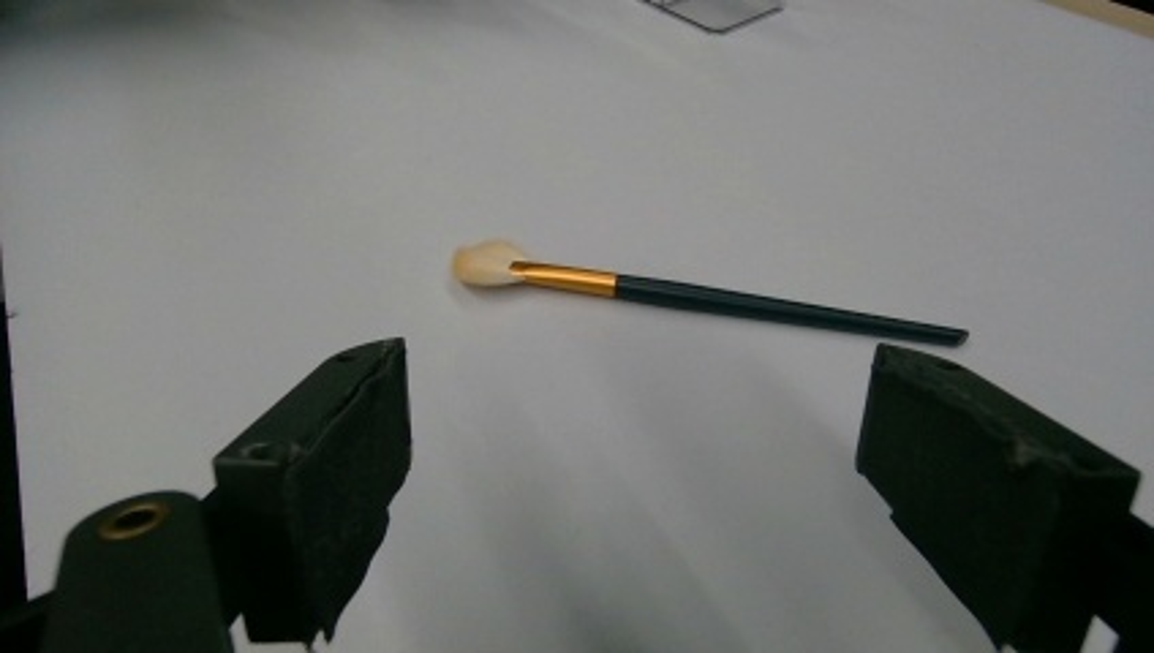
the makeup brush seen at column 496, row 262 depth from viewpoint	195 mm
